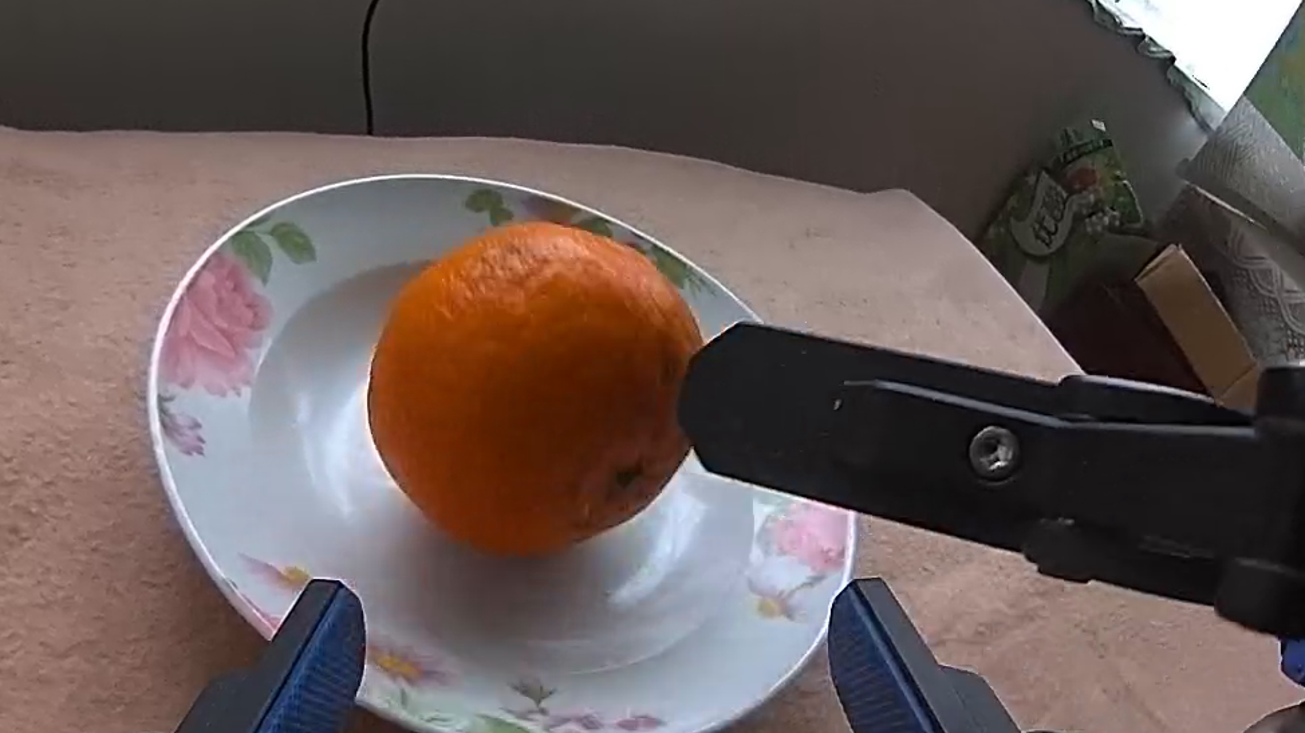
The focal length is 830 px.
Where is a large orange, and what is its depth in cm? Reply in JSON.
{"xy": [528, 371], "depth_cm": 13.9}
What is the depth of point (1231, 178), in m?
0.908
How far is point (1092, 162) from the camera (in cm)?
71.7
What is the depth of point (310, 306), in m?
0.208
